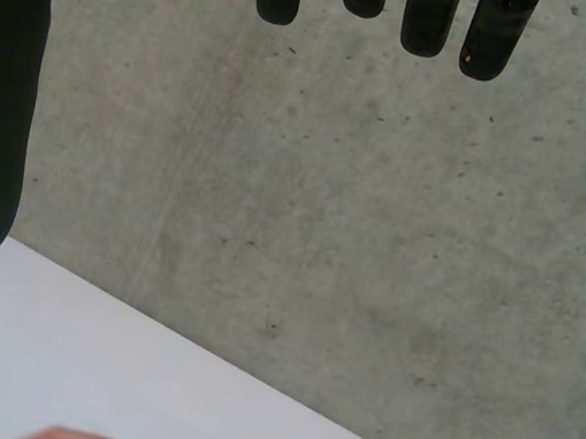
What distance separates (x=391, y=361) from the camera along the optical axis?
2.333 ft

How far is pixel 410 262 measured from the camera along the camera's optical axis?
69.2 centimetres

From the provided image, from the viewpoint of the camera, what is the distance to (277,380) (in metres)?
0.743

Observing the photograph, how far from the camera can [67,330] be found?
2.123 feet

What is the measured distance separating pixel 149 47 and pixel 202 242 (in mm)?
285

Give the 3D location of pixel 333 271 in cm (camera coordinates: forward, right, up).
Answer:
(71.2, 5.4, -6.9)

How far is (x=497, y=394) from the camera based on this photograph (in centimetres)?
69.0

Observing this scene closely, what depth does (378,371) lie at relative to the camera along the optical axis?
716 millimetres

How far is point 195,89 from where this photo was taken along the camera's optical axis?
72.1 centimetres

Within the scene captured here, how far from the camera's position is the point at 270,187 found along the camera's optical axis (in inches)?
28.20

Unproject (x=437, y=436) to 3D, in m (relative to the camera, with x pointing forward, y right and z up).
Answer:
(0.710, 0.187, -0.283)

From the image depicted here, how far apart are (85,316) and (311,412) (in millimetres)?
329

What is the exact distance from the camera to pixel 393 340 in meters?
0.707

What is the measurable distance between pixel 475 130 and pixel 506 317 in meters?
0.235

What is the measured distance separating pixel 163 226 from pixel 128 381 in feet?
0.751

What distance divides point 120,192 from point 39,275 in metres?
0.163

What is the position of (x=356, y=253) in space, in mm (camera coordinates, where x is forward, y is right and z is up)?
(704, 83, -43)

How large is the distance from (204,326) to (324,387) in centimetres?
18.5
